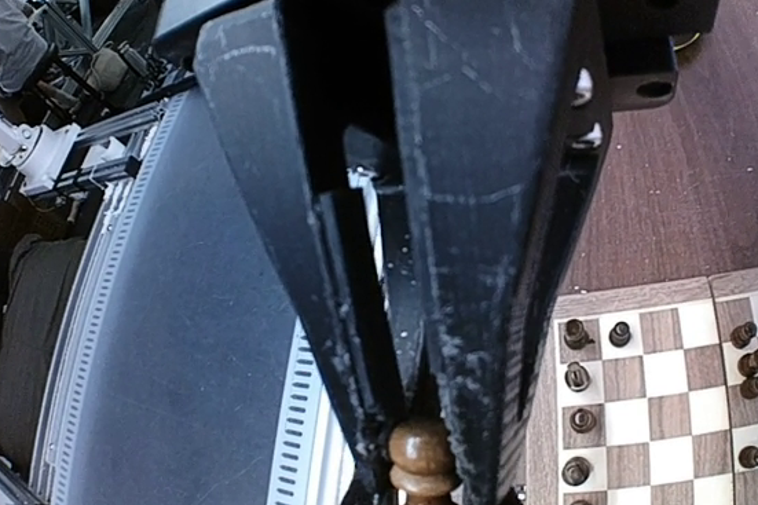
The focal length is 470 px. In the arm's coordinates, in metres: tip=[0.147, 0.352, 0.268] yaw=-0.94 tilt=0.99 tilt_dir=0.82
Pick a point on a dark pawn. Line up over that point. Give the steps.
Dark pawn: pixel (742, 335)
Where the gripper would land: (431, 464)
Gap right in the picture ≈ 0.157 m
Gap up in the picture ≈ 0.062 m
Picture right, in the arm's axes = (cos(yaw), sin(yaw)) = (cos(-0.94), sin(-0.94)) = (0.590, -0.808)
Picture up, in the arm's axes = (-sin(yaw), cos(yaw)) = (0.808, 0.590)
Move = gap right × picture right + gap up × picture up = 0.157 × (0.590, -0.808) + 0.062 × (0.808, 0.590) = (0.143, -0.090) m
Goal = tip + move = (0.147, 0.352) + (0.143, -0.090) = (0.290, 0.262) m
Distance to move = √(0.143² + (-0.090)²) = 0.169 m
Lined up to begin with (within 0.02 m)? 0.169 ≥ 0.02, so no
